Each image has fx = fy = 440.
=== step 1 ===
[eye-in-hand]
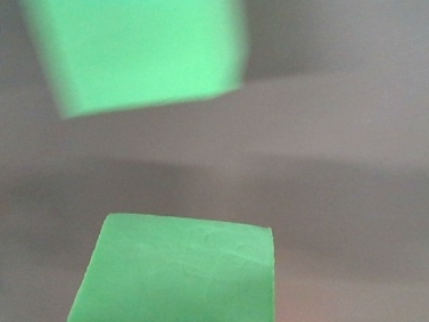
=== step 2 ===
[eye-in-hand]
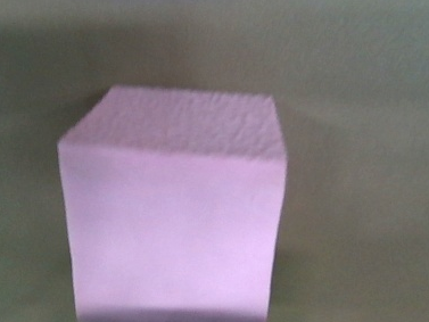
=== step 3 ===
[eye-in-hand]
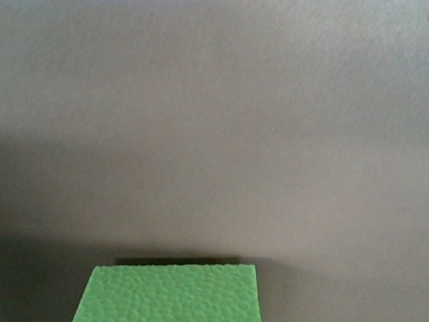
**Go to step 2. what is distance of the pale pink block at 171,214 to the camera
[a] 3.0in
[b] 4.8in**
[b]

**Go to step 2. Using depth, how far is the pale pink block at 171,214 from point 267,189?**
1.1in.

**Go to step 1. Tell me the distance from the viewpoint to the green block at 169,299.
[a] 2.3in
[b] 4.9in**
[b]

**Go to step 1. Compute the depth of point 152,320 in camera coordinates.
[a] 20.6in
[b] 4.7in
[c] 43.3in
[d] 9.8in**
[b]

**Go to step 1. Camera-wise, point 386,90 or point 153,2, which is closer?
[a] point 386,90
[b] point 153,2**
[b]

